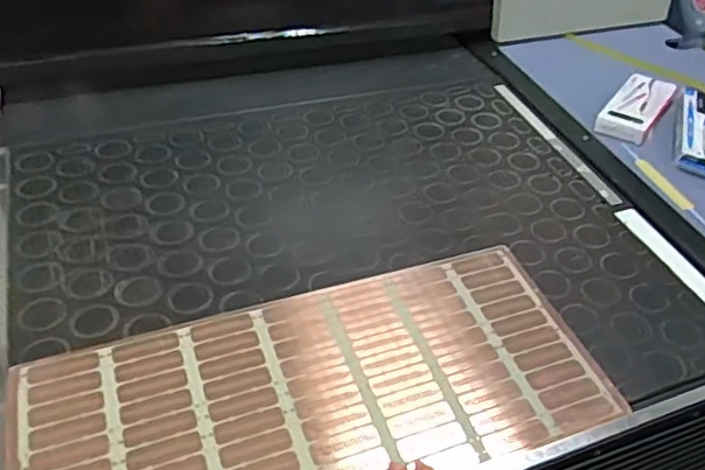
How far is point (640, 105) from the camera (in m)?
0.994
